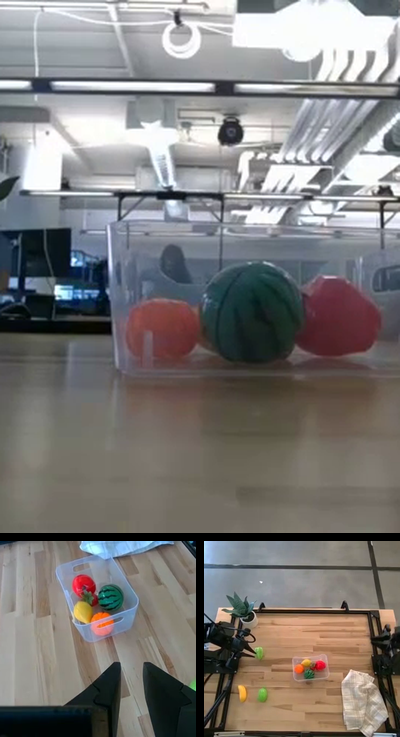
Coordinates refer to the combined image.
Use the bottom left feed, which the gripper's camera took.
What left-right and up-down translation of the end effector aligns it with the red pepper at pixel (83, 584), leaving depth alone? Left: 9.8 cm; up: 3.7 cm
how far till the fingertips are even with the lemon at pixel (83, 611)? 29.4 cm
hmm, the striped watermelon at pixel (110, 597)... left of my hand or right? Left
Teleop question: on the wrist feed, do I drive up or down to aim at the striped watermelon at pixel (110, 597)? Up
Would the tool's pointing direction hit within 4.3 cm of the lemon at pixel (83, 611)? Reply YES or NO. NO
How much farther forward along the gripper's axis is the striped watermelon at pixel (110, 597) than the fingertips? 31.0 cm
